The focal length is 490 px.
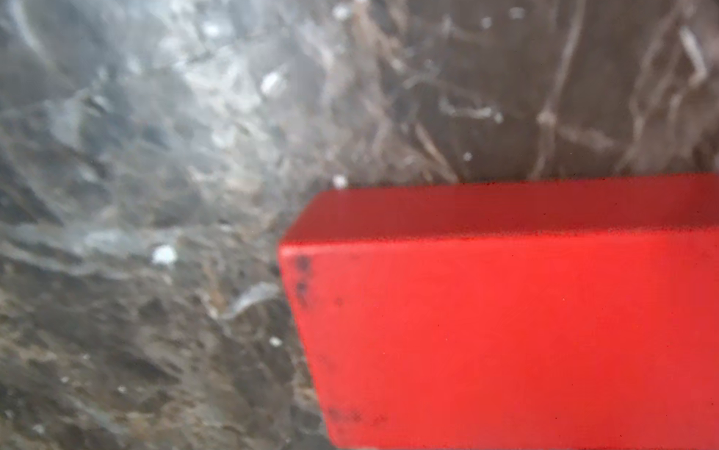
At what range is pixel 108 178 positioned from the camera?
0.078m

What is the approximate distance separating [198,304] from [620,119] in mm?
66

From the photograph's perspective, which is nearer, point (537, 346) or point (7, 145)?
point (537, 346)

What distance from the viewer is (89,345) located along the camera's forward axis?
0.093 meters

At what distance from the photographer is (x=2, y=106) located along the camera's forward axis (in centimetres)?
7.7

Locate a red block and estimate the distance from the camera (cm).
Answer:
[576, 309], 4.9 cm

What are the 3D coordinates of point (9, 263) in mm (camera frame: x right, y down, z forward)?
(-51, 6, 90)

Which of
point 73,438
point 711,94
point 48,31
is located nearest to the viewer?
point 711,94

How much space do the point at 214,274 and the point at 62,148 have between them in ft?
0.079

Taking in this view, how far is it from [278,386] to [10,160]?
0.047 metres

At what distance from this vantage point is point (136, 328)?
0.089 metres

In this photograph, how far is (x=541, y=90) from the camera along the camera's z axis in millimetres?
56

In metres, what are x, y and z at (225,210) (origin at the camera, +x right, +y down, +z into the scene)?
(-0.017, -0.001, 0.075)

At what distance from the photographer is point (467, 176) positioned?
62 mm

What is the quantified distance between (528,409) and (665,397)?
1.6 cm

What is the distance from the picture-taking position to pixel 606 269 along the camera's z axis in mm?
47

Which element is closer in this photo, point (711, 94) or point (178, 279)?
point (711, 94)

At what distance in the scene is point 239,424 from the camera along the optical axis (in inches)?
3.67
